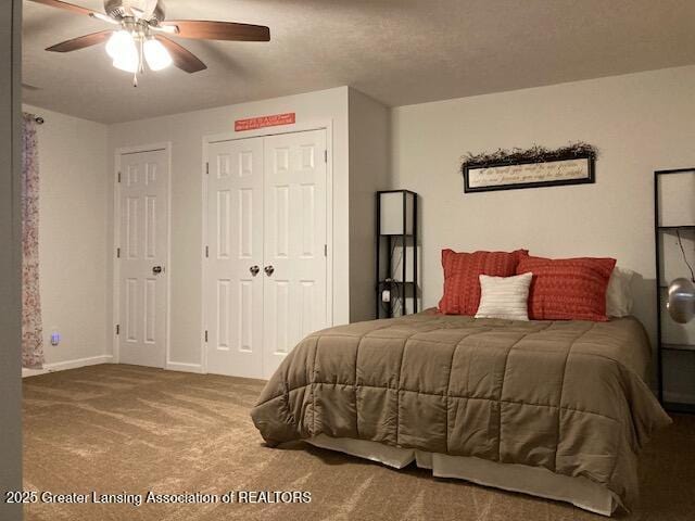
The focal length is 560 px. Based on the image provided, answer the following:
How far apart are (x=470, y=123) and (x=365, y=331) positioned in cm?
257

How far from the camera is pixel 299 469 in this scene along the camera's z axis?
2.62m

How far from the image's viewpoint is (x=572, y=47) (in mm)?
3600

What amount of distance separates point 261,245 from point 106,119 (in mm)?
2184

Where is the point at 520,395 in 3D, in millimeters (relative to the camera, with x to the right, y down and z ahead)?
(704, 550, 2270)

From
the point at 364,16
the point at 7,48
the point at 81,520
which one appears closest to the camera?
the point at 7,48

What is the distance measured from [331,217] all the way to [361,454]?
7.15 feet

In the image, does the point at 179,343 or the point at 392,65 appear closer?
the point at 392,65

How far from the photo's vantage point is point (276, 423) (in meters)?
2.84

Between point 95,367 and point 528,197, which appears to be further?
point 95,367

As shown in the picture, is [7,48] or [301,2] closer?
[7,48]

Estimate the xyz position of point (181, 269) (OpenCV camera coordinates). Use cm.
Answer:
(-156, 9, 527)

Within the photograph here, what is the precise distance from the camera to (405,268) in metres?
4.86

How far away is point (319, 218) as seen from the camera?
14.9ft

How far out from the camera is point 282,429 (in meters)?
2.84

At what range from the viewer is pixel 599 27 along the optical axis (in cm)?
330

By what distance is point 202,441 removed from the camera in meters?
3.05

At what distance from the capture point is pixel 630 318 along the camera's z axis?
372 cm

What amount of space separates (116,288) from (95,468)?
10.9ft

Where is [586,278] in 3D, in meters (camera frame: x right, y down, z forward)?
(1.54, 0.12, 3.59)

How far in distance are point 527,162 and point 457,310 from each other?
4.66 ft

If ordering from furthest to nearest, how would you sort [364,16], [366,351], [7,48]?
[364,16] → [366,351] → [7,48]

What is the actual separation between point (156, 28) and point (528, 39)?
2.20 metres
